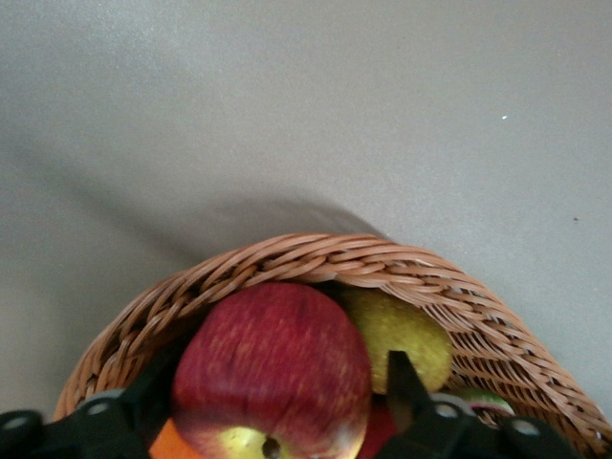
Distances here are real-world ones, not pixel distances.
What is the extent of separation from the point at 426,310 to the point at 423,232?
5.8 cm

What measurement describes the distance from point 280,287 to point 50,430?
0.080 meters

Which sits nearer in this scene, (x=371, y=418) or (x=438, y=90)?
(x=371, y=418)

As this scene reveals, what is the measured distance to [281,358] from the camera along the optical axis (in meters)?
0.115

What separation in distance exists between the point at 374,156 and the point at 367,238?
0.070 meters

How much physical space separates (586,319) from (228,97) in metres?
0.272

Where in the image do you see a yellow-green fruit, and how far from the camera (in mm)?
(397, 335), 165 mm

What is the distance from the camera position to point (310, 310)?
13.2 centimetres

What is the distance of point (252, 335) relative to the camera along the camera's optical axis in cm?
11.9

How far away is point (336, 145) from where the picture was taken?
20.6 cm

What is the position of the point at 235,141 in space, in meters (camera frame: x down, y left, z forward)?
(-0.050, 0.040, 0.200)

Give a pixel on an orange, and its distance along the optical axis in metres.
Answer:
[172, 445], 0.144 metres

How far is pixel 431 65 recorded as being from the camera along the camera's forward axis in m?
0.202

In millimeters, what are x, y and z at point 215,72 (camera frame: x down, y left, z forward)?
(-84, 48, 191)

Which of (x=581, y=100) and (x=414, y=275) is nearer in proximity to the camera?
(x=414, y=275)

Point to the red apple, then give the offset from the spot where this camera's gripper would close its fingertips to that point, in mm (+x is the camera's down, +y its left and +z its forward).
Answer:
(273, 368), offset (-21, 1, -52)

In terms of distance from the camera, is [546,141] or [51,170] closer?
[51,170]

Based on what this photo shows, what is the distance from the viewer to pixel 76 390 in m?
0.154

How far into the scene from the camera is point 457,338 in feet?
0.640

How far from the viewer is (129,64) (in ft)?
0.609
